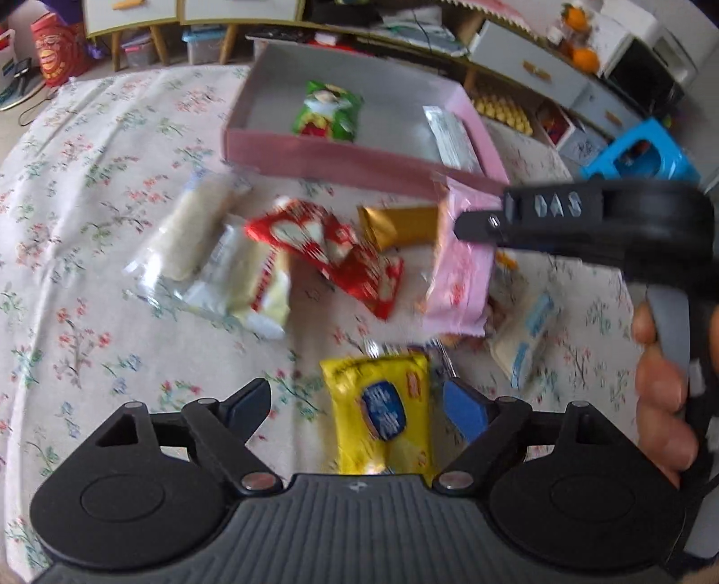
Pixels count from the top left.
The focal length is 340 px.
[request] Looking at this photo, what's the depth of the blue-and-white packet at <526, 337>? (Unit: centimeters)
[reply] Measured from the camera, the blue-and-white packet at <526, 337> is 22.0cm away.
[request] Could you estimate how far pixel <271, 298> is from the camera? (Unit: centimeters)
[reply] From where the picture was taken, pixel <271, 298> is about 19.2cm away.
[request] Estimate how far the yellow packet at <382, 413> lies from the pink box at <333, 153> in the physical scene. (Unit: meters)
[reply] The yellow packet at <382, 413> lies at a distance from the pink box at <333, 153> of about 0.185m.
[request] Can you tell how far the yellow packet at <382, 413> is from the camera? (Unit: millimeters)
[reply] The depth of the yellow packet at <382, 413> is 173mm.
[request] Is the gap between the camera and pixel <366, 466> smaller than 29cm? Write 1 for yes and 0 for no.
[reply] 1
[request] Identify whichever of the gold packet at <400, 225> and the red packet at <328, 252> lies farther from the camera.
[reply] For the gold packet at <400, 225> versus the red packet at <328, 252>, the deeper object is the gold packet.
